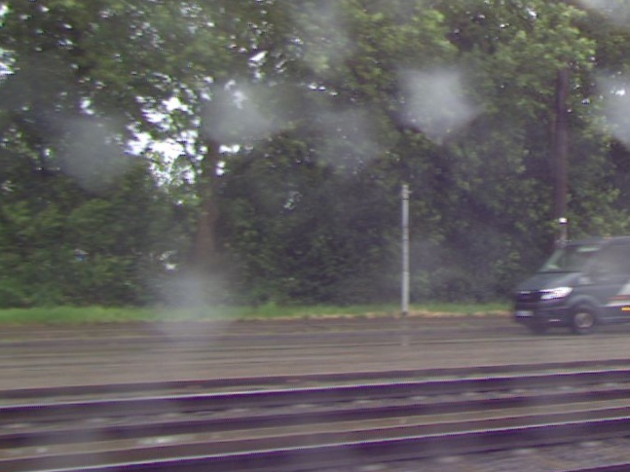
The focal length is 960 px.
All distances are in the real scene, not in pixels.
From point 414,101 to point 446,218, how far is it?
3910mm

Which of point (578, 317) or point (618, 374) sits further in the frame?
point (578, 317)

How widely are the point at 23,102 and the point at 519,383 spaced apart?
2663 cm

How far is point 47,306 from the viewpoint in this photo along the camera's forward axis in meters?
23.5

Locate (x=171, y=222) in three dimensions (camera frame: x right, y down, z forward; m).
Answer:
(-4.02, -0.36, 28.70)

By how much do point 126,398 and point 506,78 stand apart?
24.0 metres

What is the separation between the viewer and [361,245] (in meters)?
30.2

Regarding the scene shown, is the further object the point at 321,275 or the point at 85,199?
the point at 321,275

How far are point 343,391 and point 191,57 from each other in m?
14.9

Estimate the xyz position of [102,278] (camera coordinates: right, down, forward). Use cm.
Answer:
(-572, 115, 2763)

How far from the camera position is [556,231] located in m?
29.8

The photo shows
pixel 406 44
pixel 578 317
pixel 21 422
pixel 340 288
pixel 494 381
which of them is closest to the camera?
pixel 21 422

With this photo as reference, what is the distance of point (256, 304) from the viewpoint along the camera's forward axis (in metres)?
25.9

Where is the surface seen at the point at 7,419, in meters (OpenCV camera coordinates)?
(-2.73, 1.60, 9.18)

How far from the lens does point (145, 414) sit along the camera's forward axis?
9.41 metres

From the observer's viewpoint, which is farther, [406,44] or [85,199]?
[85,199]

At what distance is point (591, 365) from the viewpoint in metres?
11.6

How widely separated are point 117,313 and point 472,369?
1386 centimetres

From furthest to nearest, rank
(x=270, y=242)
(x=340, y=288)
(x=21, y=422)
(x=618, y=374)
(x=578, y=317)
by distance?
(x=270, y=242), (x=340, y=288), (x=578, y=317), (x=618, y=374), (x=21, y=422)

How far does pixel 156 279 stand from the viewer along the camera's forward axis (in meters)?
27.9

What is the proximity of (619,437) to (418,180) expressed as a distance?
25.5m

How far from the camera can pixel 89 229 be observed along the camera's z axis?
27483mm

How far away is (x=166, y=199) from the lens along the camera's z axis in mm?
28886
